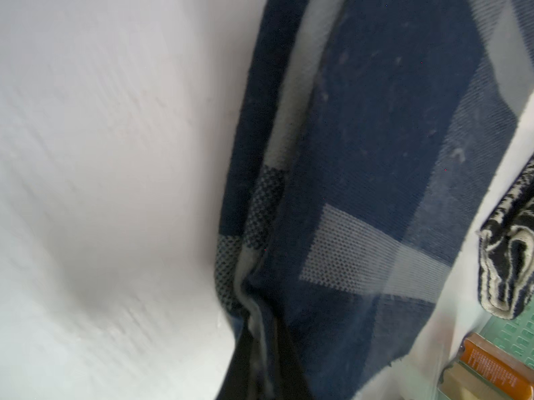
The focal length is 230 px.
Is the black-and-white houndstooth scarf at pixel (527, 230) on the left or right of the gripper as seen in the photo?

right

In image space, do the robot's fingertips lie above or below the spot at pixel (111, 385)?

above

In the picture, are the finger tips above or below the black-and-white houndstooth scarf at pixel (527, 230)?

below

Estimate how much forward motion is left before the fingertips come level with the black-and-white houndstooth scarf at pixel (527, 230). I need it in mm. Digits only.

145

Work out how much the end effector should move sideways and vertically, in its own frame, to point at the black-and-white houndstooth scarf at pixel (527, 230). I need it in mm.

292 to the right, 56 down

